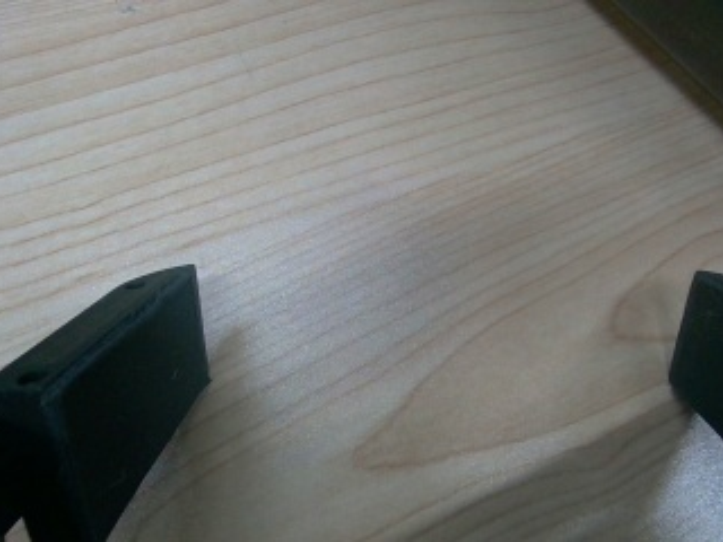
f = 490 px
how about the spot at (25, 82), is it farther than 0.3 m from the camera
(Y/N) N
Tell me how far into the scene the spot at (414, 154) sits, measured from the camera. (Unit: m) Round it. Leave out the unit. 0.12
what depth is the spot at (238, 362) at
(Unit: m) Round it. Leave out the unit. 0.10
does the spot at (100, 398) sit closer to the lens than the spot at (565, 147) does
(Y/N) Y
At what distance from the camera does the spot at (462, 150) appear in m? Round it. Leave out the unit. 0.12
